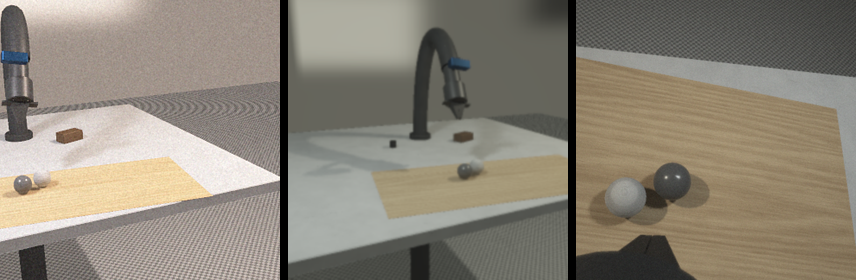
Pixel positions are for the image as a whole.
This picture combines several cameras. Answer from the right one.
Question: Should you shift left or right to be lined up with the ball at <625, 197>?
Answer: left

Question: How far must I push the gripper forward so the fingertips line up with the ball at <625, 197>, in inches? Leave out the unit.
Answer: 4.3

